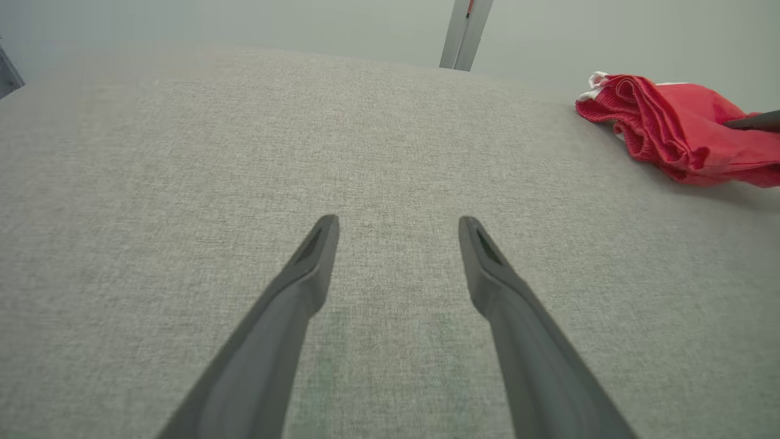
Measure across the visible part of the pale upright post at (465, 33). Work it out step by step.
Physical size ≈ 7.6 cm
Edges: (448, 29), (481, 37)
Size in the image = √((481 - 448)² + (37 - 29)²) = 34 px
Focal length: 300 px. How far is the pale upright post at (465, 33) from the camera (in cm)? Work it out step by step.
Depth = focal length · physical size / size in the image = 300 · 7.6 / 34 = 67.1 cm
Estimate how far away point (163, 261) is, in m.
0.141
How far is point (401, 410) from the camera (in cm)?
11.8
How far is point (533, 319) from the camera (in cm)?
6.7
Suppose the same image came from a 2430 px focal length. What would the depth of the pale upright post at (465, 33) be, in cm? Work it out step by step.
Depth = focal length · physical size / size in the image = 2430 · 7.6 / 34 = 543.2 cm
